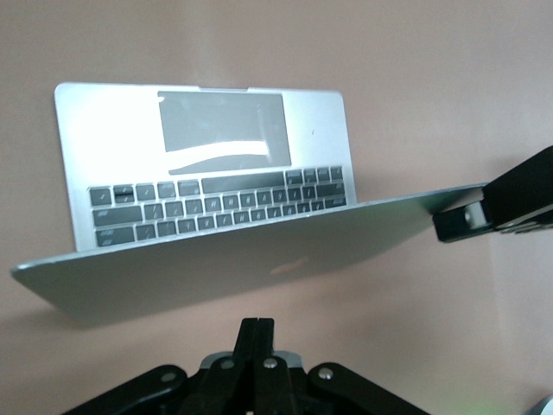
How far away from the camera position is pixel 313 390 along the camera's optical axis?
0.106m

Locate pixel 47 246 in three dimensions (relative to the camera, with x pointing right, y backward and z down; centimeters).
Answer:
(-19.9, -28.6, 3.1)

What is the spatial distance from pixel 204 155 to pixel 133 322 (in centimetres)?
17.5

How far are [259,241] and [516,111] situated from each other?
584 mm

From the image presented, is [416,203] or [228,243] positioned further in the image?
[416,203]

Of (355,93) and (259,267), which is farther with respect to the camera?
(355,93)

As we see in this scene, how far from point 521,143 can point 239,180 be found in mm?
528

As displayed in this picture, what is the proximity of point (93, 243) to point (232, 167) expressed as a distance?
0.489 feet

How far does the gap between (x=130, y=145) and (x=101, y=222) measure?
0.248 feet

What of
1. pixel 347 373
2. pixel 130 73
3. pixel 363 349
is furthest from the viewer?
pixel 363 349

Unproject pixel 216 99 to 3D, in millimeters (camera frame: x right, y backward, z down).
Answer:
(-66, -350, -117)

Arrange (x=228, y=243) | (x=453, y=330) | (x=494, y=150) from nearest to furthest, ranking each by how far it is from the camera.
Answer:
(x=228, y=243) < (x=453, y=330) < (x=494, y=150)

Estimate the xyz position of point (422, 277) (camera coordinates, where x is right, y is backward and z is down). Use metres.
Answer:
(0.203, -0.472, 0.094)

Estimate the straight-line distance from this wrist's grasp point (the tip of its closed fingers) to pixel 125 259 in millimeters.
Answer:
82

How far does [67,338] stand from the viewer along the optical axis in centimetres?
29.0

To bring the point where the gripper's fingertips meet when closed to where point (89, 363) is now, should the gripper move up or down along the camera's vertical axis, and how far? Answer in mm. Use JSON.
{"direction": "down", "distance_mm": 74}

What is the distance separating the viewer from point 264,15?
0.380 metres

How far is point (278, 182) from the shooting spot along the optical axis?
0.375 m

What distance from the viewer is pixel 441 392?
0.483 meters

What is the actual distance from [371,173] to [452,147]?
16.4 cm

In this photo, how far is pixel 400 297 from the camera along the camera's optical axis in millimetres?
454

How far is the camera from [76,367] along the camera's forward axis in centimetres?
29.2

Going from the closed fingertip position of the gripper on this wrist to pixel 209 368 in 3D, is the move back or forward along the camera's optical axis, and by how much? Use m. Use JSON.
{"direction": "back", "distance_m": 0.049}

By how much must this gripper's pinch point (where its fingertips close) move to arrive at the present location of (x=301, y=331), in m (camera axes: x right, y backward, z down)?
(0.036, -0.223, 0.077)

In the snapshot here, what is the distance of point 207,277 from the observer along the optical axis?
32.2 cm

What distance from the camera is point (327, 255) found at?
0.404 metres

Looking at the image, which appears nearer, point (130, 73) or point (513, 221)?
point (513, 221)
